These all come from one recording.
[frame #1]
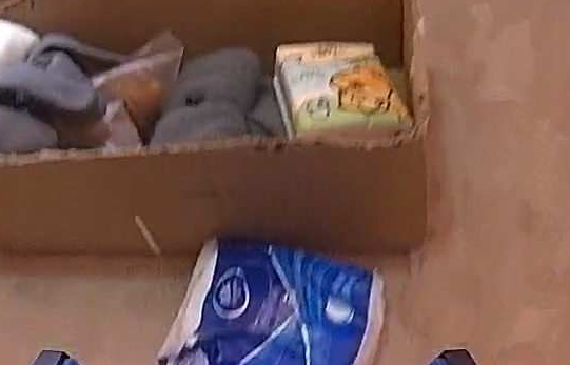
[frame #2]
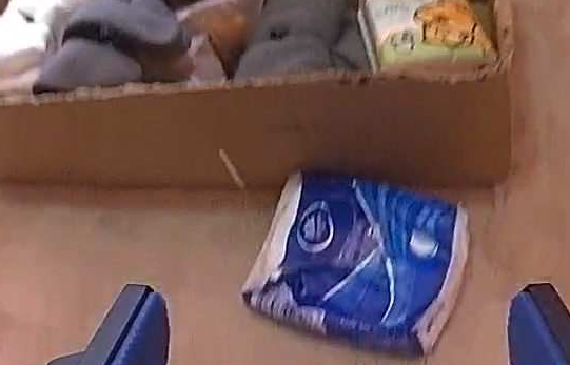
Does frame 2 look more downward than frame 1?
Yes.
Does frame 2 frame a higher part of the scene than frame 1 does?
No.
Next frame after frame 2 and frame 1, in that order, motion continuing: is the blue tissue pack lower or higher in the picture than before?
Lower.
